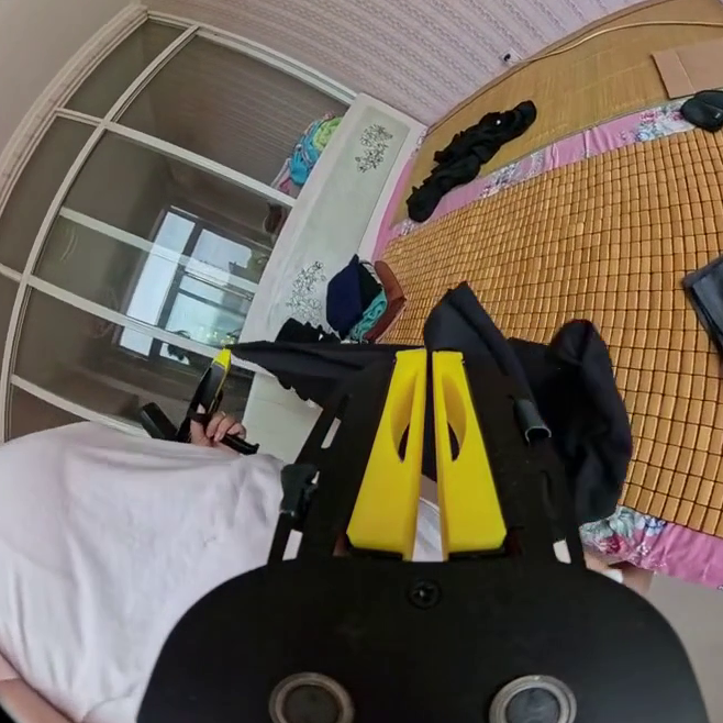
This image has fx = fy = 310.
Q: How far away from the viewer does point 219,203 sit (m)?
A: Looks like 1.65 m.
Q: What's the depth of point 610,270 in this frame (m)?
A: The depth is 0.50 m.
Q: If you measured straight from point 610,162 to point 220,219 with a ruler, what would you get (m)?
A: Straight line: 1.91 m.
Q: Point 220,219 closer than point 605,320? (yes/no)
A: No
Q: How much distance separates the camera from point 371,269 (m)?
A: The camera is 1.34 m from point 371,269.
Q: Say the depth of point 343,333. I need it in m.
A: Roughly 1.36 m.
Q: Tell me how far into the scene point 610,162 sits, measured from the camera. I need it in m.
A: I'd estimate 0.53 m.
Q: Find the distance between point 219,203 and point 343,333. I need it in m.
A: I get 1.17 m.
